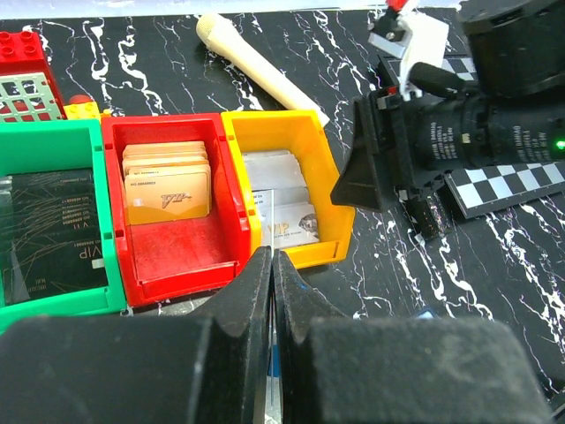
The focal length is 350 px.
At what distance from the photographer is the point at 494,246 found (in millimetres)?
526

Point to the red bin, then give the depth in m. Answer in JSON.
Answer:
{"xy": [168, 123], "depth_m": 0.360}

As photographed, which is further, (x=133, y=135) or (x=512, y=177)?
(x=512, y=177)

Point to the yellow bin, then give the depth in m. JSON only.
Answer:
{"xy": [237, 177], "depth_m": 0.354}

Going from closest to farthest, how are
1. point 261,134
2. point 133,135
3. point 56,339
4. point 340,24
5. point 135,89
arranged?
1. point 56,339
2. point 133,135
3. point 261,134
4. point 135,89
5. point 340,24

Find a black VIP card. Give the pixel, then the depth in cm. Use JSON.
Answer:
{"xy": [48, 230], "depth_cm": 34.4}

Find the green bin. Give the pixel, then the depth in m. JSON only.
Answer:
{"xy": [53, 132], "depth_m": 0.323}

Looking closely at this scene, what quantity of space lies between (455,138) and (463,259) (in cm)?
30.7

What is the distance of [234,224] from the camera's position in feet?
1.149

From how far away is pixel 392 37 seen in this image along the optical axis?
27.1cm

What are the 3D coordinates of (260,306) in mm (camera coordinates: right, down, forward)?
(-4, 22, 85)

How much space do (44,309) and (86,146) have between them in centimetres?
16.1

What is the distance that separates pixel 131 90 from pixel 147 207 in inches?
7.03

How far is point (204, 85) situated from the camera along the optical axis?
488mm

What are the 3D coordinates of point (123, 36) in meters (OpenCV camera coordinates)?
(-0.214, -0.250, 0.480)

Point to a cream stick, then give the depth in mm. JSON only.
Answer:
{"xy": [256, 65], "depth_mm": 488}

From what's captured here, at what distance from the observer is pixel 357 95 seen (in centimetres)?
56.9

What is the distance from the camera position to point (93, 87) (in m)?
0.436

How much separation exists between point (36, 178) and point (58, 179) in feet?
0.069

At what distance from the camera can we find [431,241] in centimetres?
49.5

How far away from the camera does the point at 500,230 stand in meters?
0.542
